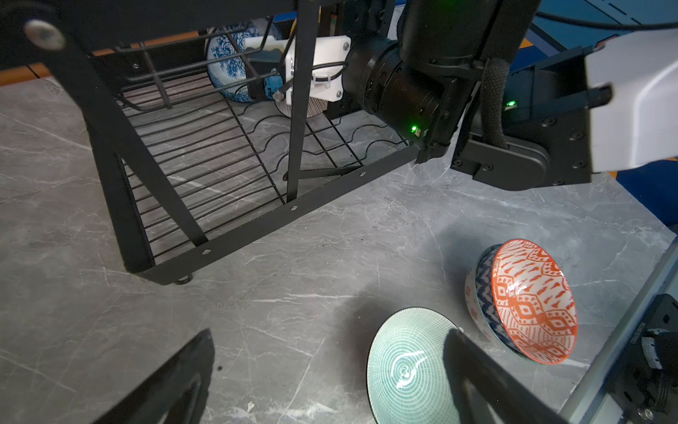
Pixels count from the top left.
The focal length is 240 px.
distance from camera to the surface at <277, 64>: 189 millimeters
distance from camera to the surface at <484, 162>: 172 millimeters
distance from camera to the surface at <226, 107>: 378 millimeters
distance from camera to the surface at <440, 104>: 175 millimeters
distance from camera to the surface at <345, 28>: 204 millimeters
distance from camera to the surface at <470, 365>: 81 millimeters
